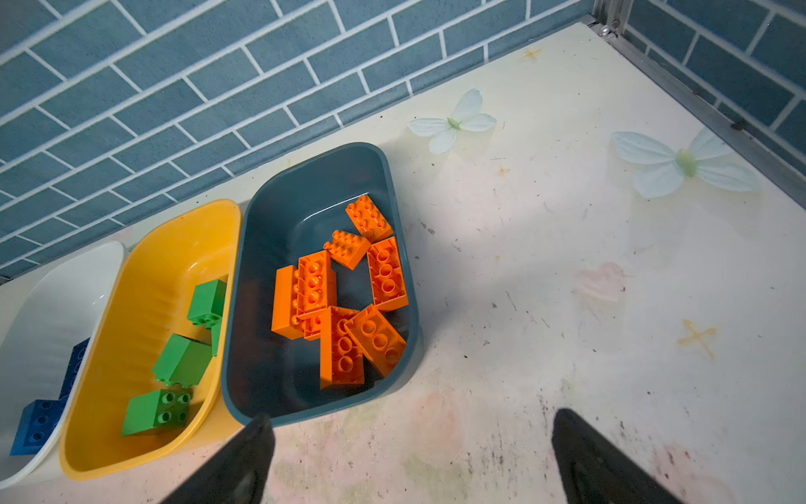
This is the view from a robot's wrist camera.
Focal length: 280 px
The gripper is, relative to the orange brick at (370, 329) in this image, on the right.
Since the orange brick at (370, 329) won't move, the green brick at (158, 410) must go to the right in the image to meet it.
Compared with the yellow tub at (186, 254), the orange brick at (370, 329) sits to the right in the photo.
